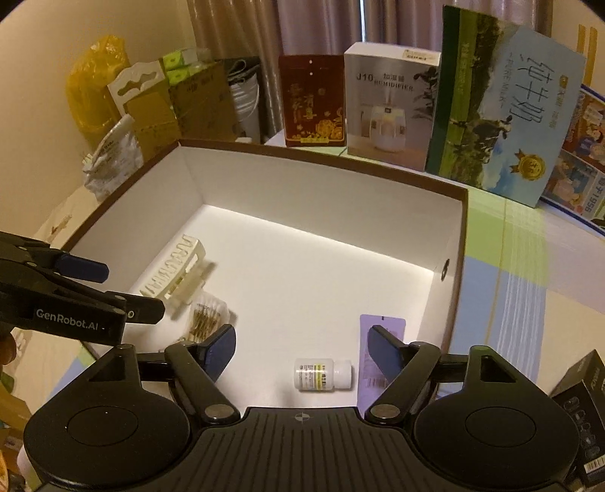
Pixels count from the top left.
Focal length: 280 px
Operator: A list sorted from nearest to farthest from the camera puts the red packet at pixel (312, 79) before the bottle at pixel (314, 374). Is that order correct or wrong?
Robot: Wrong.
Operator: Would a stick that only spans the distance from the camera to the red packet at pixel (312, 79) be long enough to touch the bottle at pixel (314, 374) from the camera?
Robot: Yes.
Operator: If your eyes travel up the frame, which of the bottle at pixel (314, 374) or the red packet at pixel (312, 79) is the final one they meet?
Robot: The red packet.
